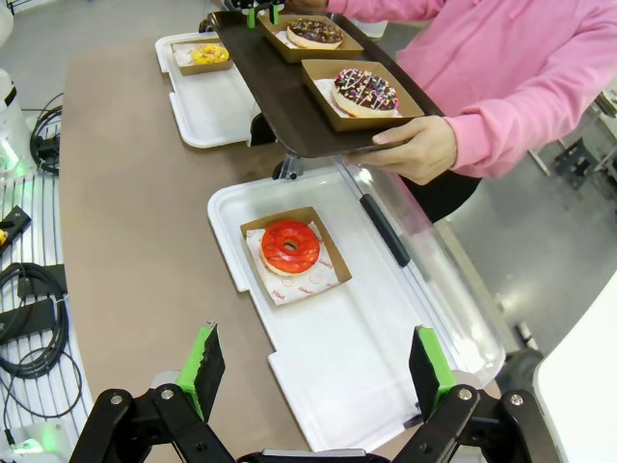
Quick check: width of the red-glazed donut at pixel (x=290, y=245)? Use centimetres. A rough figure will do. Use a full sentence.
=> To fit around the red-glazed donut at pixel (x=290, y=245), the fingers should spread 9 cm.
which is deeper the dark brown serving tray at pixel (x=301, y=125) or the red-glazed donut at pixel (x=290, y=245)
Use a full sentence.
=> From the camera's viewpoint, the farther of the dark brown serving tray at pixel (x=301, y=125) and the red-glazed donut at pixel (x=290, y=245) is the red-glazed donut.
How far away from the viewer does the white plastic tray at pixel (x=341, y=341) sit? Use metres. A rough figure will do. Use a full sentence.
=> From the viewpoint of this photo, the white plastic tray at pixel (x=341, y=341) is 0.49 m away.
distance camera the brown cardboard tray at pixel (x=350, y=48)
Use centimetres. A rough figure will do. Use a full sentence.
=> The brown cardboard tray at pixel (x=350, y=48) appears at a camera distance of 51 cm.
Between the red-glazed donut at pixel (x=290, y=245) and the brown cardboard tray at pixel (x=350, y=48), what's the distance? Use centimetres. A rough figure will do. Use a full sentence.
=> Measured point to point, the red-glazed donut at pixel (x=290, y=245) and the brown cardboard tray at pixel (x=350, y=48) are 34 cm apart.
